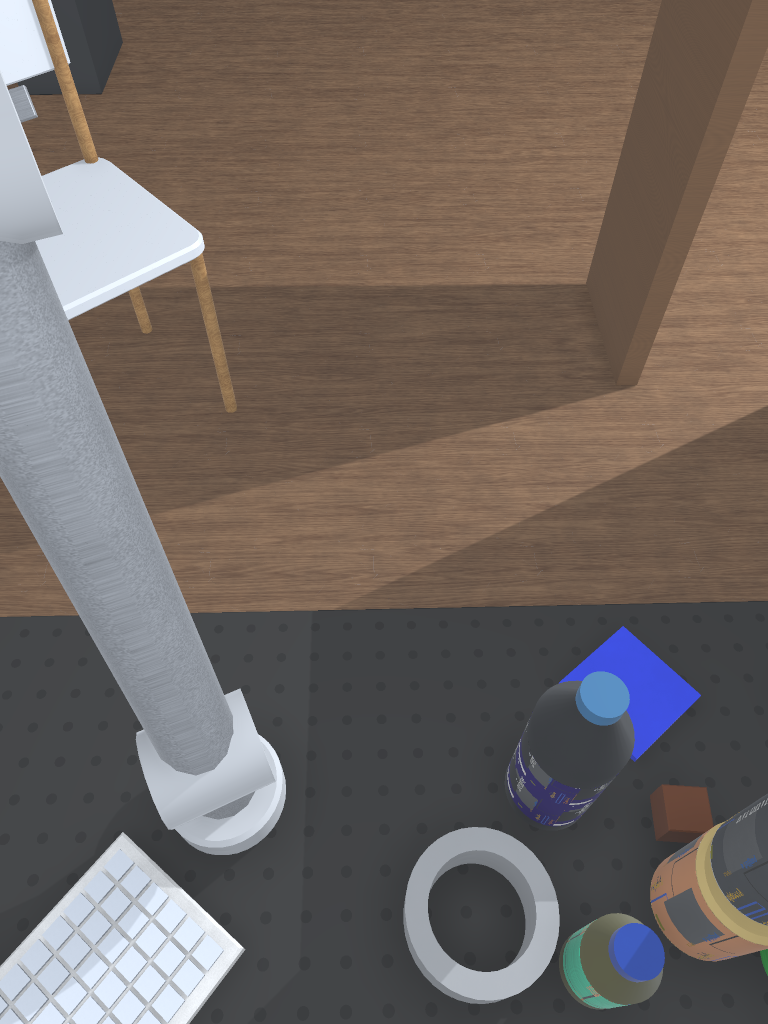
Q: How far do you reckon the bottle at pixel <570, 750> is from the cube at pixel <680, 813> (cm)? Answer in a sentence.
A: That's roughly 16.2 cm.
Q: How far do you reckon pixel <222, 286> is from pixel <543, 808> (cm)? Answer in a sentence.
A: That's roughly 181.5 cm.
Q: How far do you reckon pixel <695, 953> is from pixel <427, 207> (cm)? Answer in a sentence.
A: That's roughly 215.6 cm.
Q: How far do you reckon pixel <134, 461> is from pixel <57, 471> (cm)? Answer in a sentence.
A: That's roughly 143.0 cm.
Q: Estimate the distance from the camera to pixel <134, 461>. Report lengths in cm. Answer in a sentence.
A: That's 169.0 cm.
Q: Please tell me the depth of the bottle at pixel <570, 750> as seen from the camera. Report lengths in cm. Answer in a sentence.
A: It's roughly 47.9 cm from the lens.
